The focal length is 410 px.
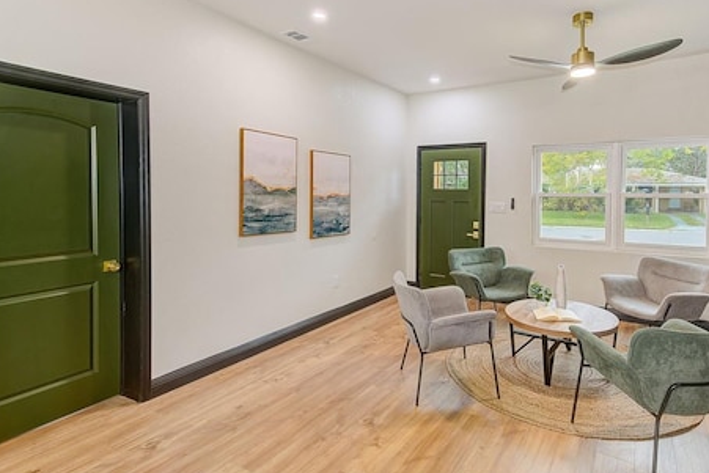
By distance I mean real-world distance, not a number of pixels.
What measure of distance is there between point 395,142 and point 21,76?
4.04 m

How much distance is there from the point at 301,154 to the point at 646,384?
3496 mm

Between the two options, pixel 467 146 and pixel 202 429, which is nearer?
pixel 202 429

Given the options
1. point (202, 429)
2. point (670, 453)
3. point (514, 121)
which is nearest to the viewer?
point (670, 453)

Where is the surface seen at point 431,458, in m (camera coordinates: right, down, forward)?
(0.46, 1.24, 2.38)

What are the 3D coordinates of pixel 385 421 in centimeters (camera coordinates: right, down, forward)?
(23, 120, 277)

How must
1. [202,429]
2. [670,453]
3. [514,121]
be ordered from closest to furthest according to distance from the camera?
1. [670,453]
2. [202,429]
3. [514,121]

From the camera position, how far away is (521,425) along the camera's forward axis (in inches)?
103

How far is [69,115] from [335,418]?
263 cm

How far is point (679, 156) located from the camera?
3910 millimetres

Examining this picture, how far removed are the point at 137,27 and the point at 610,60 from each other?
3.42 meters

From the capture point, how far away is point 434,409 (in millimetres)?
2877

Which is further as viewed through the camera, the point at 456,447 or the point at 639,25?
the point at 639,25

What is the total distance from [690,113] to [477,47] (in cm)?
239

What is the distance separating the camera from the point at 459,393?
3.07 m

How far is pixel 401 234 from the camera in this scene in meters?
6.00

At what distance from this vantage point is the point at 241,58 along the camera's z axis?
143 inches

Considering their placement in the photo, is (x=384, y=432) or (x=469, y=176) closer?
(x=384, y=432)

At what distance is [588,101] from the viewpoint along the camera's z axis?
14.3 ft

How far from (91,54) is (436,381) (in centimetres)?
333

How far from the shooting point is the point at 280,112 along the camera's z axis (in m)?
4.03

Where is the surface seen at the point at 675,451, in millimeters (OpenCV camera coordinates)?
(1879, 1257, 2239)

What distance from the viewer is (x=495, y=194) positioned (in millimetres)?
5191
